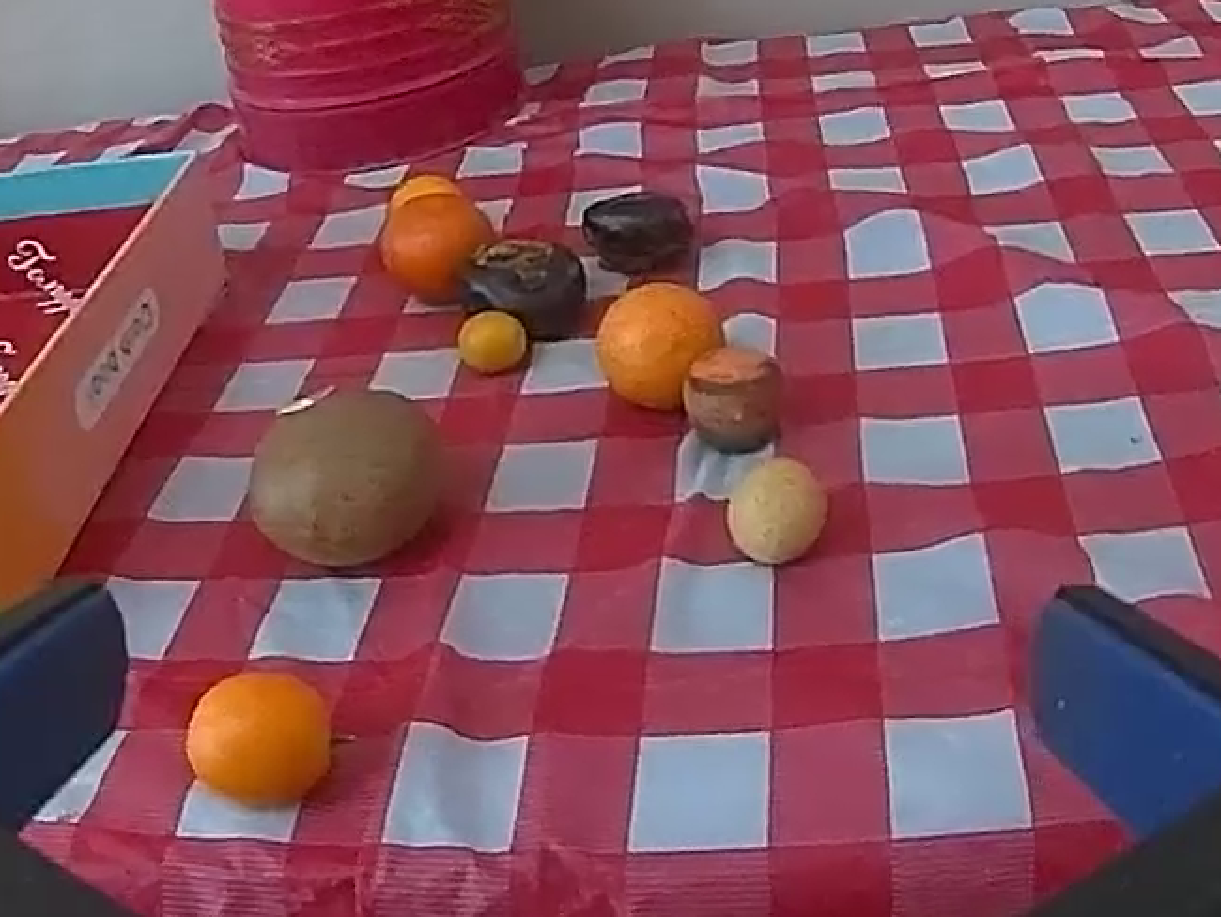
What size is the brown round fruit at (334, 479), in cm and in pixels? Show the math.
Actual span ≈ 5.3 cm
Opposite edges: (250, 479), (442, 479)
Span in the image = 442 − 250 = 192 px
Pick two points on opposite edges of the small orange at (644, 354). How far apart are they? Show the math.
Actual span ≈ 3.9 cm
Opposite edges: (619, 396), (687, 285)
Span in the image = √((687 − 619)² + (396 − 285)²) = 130 px
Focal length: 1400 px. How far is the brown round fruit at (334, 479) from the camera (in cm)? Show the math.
Depth = focal length × actual span ÷ span in the image = 1400 × 5.3 ÷ 192 = 38.6 cm
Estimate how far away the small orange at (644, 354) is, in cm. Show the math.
Depth = focal length × actual span ÷ span in the image = 1400 × 3.9 ÷ 130 = 42.0 cm
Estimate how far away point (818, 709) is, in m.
0.308
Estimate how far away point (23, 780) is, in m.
0.106
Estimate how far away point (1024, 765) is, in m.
0.278
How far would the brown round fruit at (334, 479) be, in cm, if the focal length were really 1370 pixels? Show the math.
Depth = focal length × actual span ÷ span in the image = 1370 × 5.3 ÷ 192 = 37.8 cm
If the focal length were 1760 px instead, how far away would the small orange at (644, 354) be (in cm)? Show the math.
Depth = focal length × actual span ÷ span in the image = 1760 × 3.9 ÷ 130 = 52.8 cm
